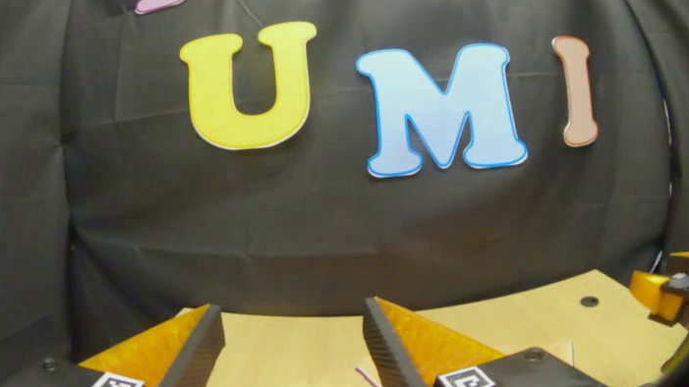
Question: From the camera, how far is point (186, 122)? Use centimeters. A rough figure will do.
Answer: around 74 centimeters

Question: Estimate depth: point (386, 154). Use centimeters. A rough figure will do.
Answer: around 74 centimeters

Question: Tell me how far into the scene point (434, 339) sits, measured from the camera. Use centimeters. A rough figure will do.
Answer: around 11 centimeters

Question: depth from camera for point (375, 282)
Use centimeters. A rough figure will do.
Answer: around 75 centimeters

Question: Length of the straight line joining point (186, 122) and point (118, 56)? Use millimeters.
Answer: around 415 millimeters

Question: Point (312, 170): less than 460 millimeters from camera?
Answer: no

